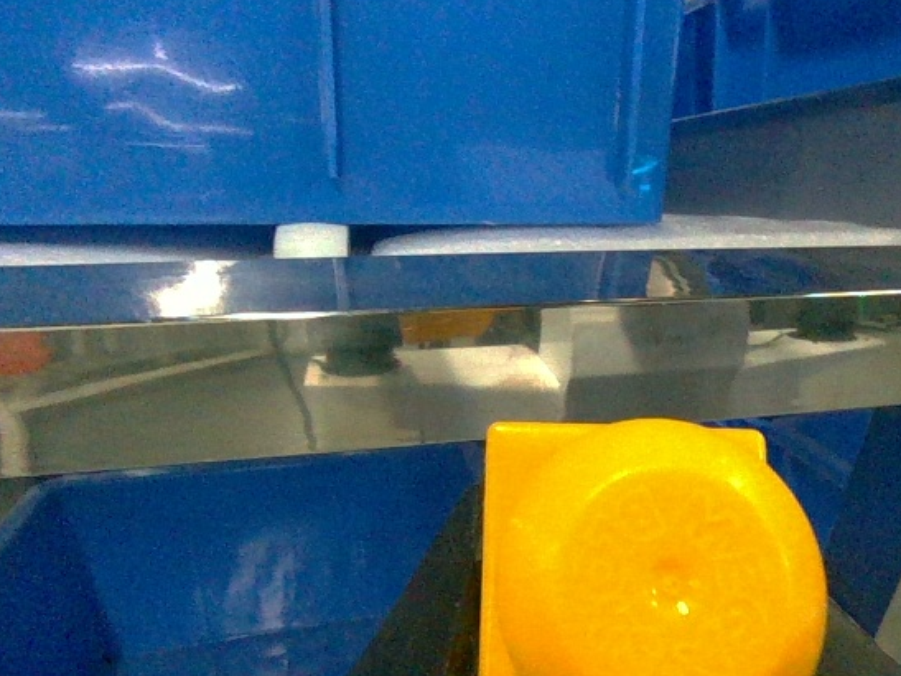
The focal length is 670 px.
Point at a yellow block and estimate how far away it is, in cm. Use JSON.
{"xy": [646, 587], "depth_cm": 6.0}
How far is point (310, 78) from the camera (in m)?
0.20
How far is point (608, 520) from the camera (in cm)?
6.1
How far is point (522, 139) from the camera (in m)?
0.22
